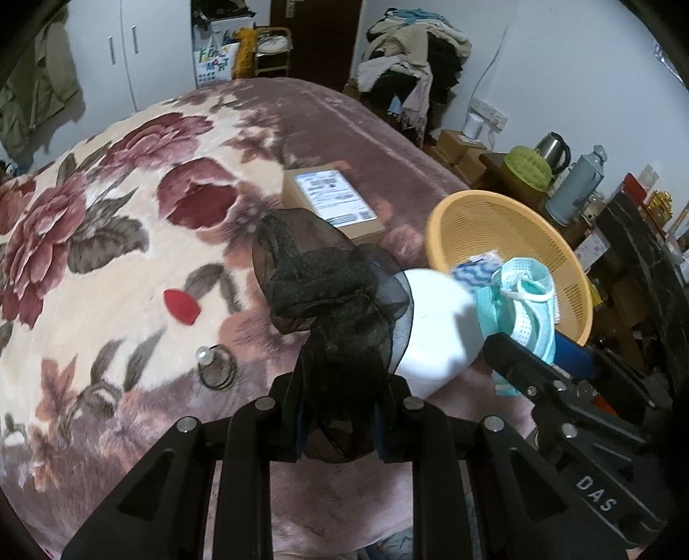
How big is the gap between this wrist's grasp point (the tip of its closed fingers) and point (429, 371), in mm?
81

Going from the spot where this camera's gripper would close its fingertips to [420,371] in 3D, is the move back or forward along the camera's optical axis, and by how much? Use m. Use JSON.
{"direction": "forward", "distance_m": 0.047}

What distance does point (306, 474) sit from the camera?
232mm

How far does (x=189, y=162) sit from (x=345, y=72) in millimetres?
2233

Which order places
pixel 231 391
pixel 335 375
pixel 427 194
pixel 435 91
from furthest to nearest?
pixel 435 91 > pixel 427 194 > pixel 231 391 > pixel 335 375

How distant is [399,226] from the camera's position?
43.1 centimetres

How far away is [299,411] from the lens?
77 mm

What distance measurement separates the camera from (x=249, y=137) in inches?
20.44

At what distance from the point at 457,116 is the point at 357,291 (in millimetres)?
1815

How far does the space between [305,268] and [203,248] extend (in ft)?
1.12

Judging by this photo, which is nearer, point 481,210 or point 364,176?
point 481,210

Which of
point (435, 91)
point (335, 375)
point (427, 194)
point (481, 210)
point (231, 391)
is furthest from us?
point (435, 91)

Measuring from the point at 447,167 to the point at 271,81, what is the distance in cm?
106.4

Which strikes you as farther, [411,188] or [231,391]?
[411,188]

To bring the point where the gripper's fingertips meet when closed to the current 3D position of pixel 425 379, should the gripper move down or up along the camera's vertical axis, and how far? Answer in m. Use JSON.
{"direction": "down", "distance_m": 0.033}

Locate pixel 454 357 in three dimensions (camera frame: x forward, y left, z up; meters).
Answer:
(0.180, -0.082, -0.051)

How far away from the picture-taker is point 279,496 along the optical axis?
8.47 inches

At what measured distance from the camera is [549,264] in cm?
34.1

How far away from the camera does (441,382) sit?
18.7 centimetres

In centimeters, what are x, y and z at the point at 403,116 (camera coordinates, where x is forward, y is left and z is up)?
(128.6, -34.7, 99.6)

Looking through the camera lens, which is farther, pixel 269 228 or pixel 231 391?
pixel 231 391

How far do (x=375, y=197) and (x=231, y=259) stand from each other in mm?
271

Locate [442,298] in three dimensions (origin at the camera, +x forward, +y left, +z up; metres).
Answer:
(0.204, -0.080, -0.009)

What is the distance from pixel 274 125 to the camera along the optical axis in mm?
551

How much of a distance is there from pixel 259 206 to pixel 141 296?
0.25 metres

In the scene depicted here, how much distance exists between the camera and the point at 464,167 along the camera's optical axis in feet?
4.14

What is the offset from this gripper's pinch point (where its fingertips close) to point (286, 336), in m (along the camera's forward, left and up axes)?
(0.179, 0.069, -0.023)
